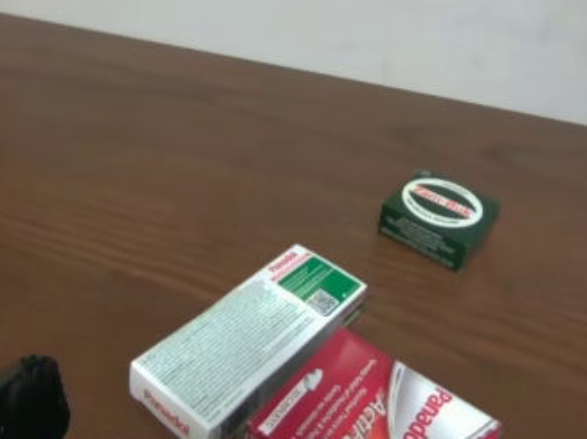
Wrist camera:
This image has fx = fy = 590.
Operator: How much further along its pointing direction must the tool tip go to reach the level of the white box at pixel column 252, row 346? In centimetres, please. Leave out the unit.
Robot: 14
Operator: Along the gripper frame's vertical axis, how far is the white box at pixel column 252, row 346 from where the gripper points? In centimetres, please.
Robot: 12 down
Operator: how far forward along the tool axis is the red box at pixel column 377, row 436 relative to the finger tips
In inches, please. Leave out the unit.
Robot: 4
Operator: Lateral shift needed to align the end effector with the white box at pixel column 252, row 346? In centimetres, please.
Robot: 4 to the left
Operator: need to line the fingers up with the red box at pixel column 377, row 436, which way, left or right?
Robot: right
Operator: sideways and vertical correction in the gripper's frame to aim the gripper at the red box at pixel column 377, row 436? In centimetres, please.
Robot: 2 to the right / 13 down
